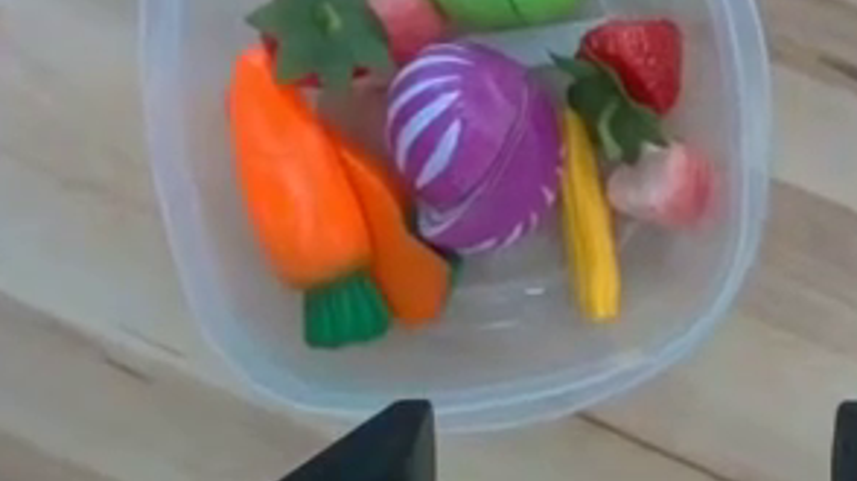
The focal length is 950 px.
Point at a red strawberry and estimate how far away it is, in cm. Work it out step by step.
Position in the image: (636, 48)
Edge pixels: (631, 21), (631, 94)
Size in the image = 94 − 21 = 73 px
Actual size ≈ 2.1 cm
Depth = focal length × actual size / size in the image = 950 × 2.1 / 73 = 27.3 cm
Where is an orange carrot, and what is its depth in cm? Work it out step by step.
Position in the image: (292, 179)
Edge pixels: (239, 56), (357, 338)
Size in the image = √((357 − 239)² + (338 − 56)²) = 306 px
Actual size ≈ 8.9 cm
Depth = focal length × actual size / size in the image = 950 × 8.9 / 306 = 27.6 cm
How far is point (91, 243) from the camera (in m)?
0.321
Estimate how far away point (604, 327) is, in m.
0.306
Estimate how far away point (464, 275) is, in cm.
30.7
